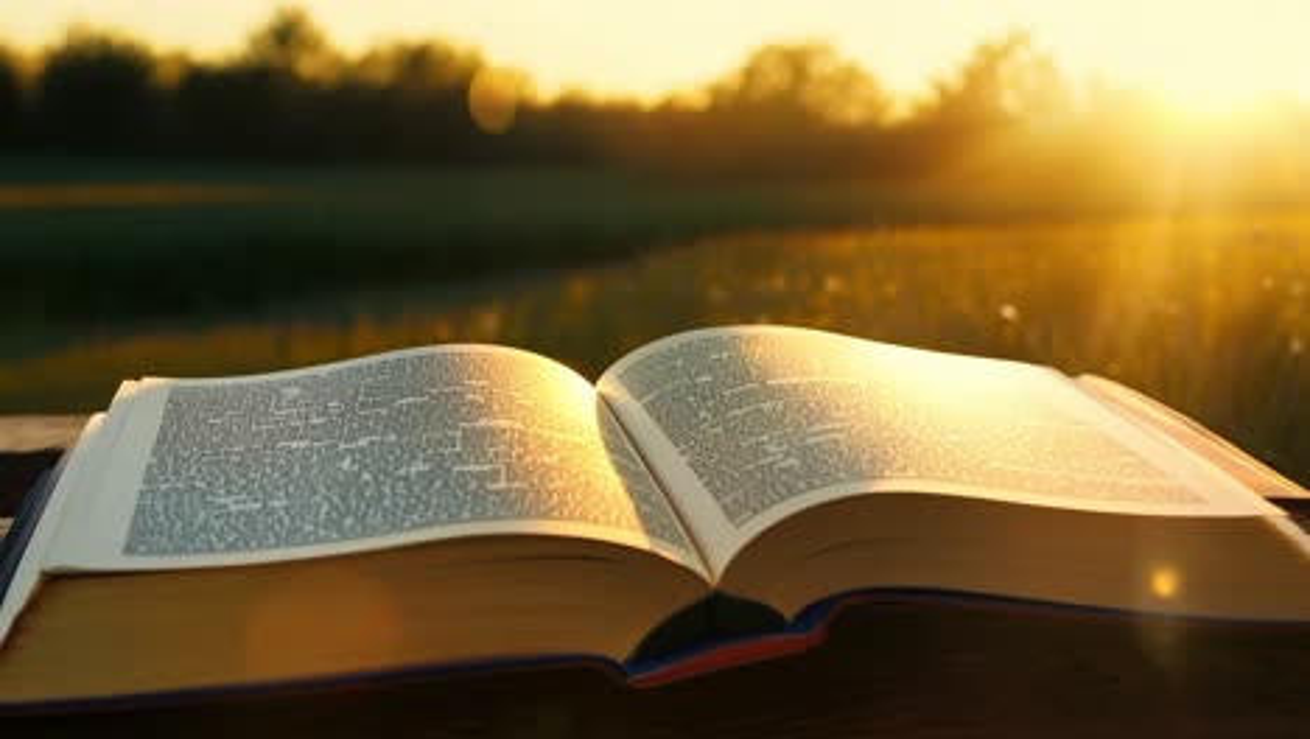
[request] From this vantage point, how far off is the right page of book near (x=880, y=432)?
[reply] 57.2 cm
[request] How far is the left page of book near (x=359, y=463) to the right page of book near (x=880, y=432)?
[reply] 12.9 cm
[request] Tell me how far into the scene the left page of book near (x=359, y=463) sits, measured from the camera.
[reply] 55.2 cm
